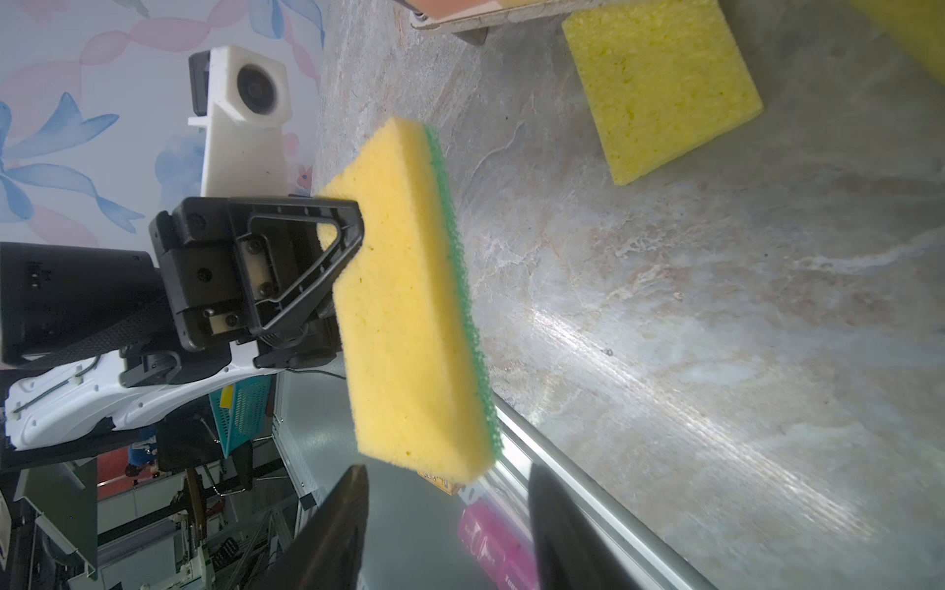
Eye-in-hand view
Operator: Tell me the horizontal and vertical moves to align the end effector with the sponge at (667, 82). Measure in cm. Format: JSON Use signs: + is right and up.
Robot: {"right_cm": 12.9, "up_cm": 10.6}
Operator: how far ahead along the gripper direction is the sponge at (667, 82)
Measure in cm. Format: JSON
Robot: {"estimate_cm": 17.2}
